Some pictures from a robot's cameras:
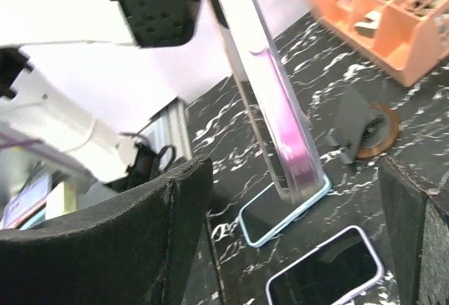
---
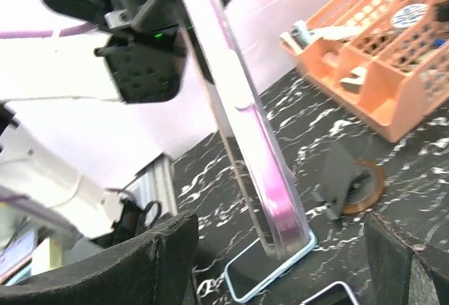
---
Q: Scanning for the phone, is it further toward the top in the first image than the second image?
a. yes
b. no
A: a.
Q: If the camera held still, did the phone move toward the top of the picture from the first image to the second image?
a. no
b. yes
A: a.
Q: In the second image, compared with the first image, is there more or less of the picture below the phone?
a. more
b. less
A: b.
